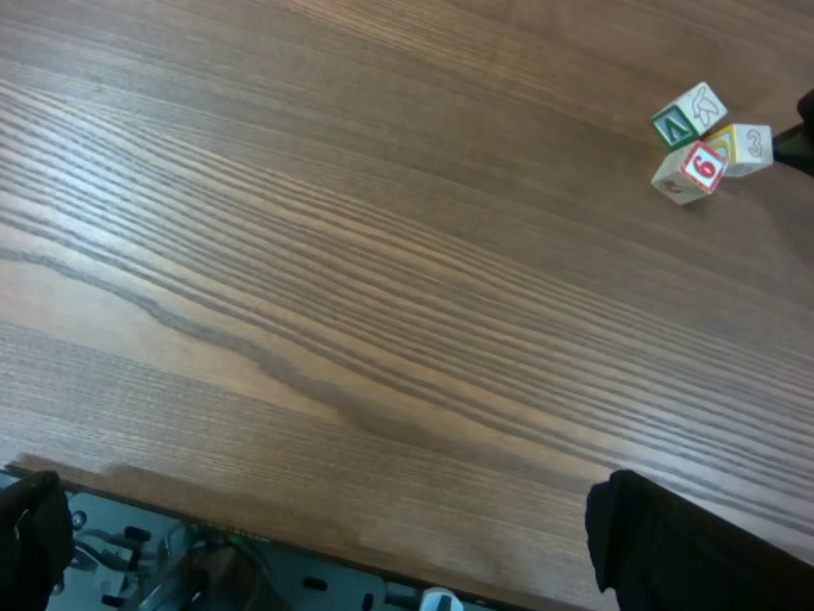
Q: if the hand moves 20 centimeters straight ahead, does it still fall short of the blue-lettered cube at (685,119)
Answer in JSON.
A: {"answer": true}
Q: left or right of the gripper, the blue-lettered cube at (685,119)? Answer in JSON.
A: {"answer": "right"}
